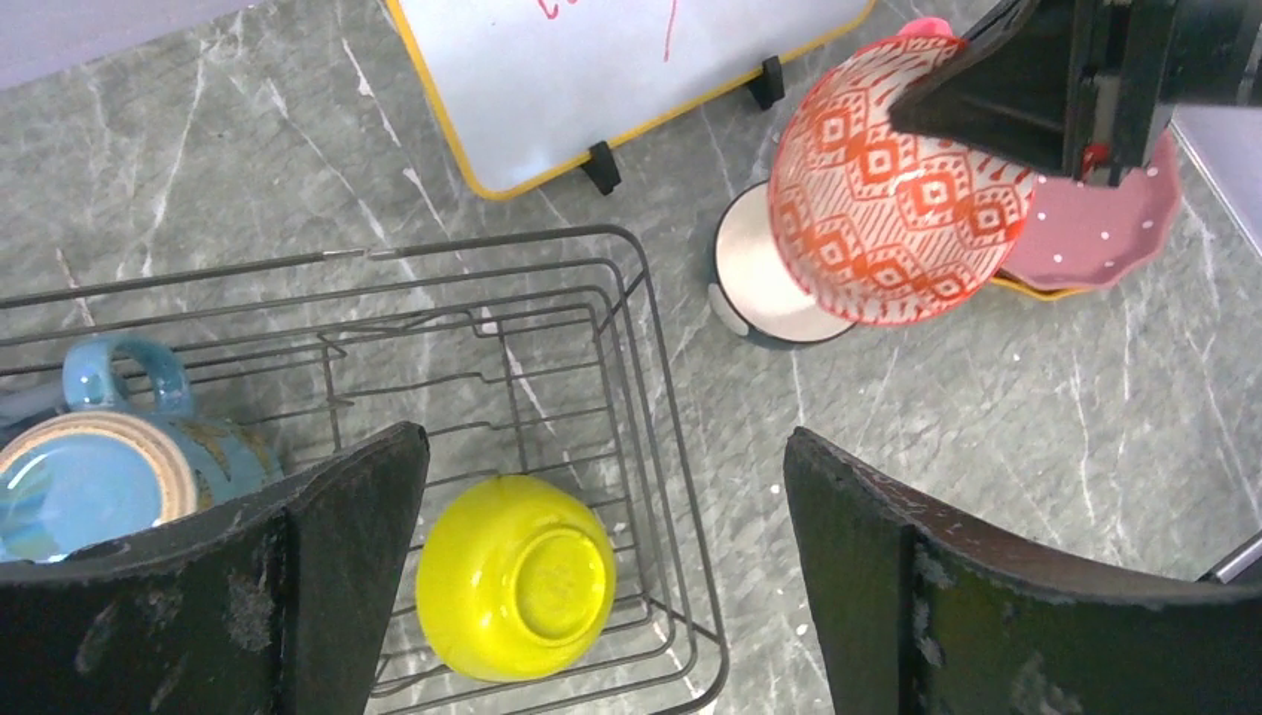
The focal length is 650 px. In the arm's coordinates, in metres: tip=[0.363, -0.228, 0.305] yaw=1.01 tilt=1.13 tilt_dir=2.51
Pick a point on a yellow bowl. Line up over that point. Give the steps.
Yellow bowl: at (518, 572)
Spot straight below the gripper: (555, 485)
Gap right in the picture ≈ -0.018 m
Gap up in the picture ≈ -0.045 m
Picture right, in the arm's axes = (cos(yaw), sin(yaw)) = (cos(1.01), sin(1.01)) = (0.532, 0.847)
Picture up, in the arm's axes = (-sin(yaw), cos(yaw)) = (-0.847, 0.532)
Move = gap right × picture right + gap up × picture up = -0.018 × (0.532, 0.847) + (-0.045) × (-0.847, 0.532) = (0.029, -0.039) m
Goal = tip + move = (0.363, -0.228) + (0.029, -0.039) = (0.392, -0.267) m
Length of the move = √(0.029² + (-0.039)²) = 0.049 m
Lined up before the move (within 0.02 m)? 0.049 ≥ 0.02, so no
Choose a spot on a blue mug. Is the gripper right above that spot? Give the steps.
Blue mug: at (116, 468)
Spot straight below the gripper: (555, 485)
Gap right in the picture ≈ -0.187 m
Gap up in the picture ≈ -0.002 m
Picture right, in the arm's axes = (cos(yaw), sin(yaw)) = (cos(1.01), sin(1.01)) = (0.532, 0.847)
Picture up, in the arm's axes = (-sin(yaw), cos(yaw)) = (-0.847, 0.532)
Move = gap right × picture right + gap up × picture up = -0.187 × (0.532, 0.847) + (-0.002) × (-0.847, 0.532) = (-0.098, -0.159) m
Goal = tip + move = (0.363, -0.228) + (-0.098, -0.159) = (0.265, -0.387) m
Length of the move = √((-0.098)² + (-0.159)²) = 0.187 m
Lined up (within 0.02 m)? 0.187 ≥ 0.02, so no
